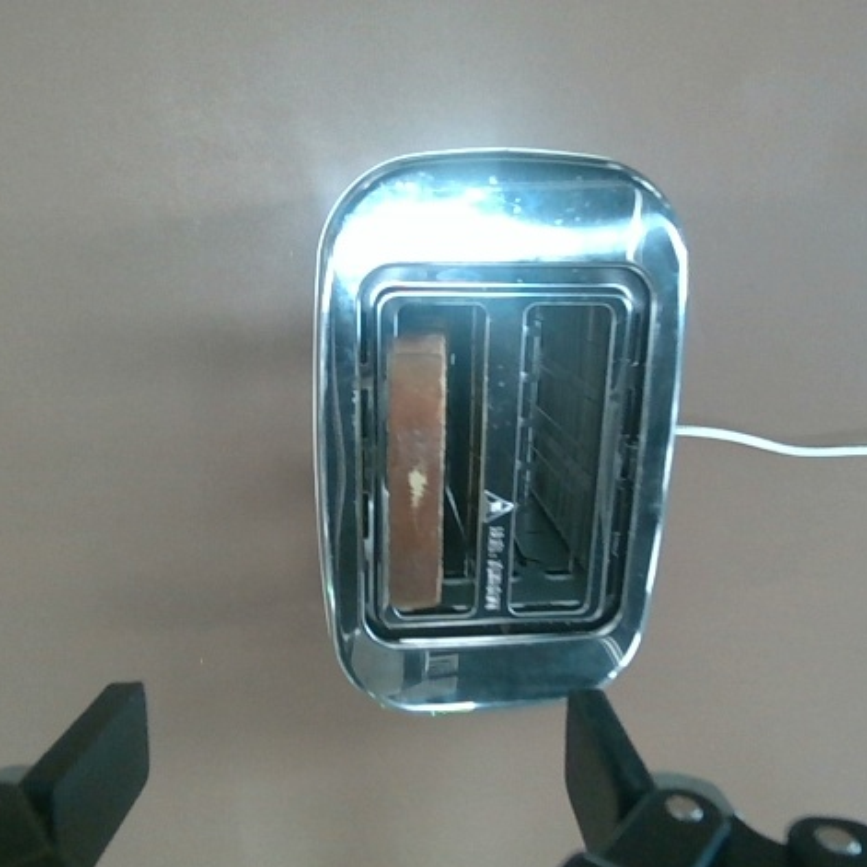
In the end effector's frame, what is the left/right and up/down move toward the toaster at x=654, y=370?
In the gripper's frame, pointing the fingers straight at the toaster at x=654, y=370 calls for a shift of 114 mm to the right and 75 mm up.
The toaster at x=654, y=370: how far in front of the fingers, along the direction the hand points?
To be level with the toaster at x=654, y=370, the gripper must still advance 142 mm.
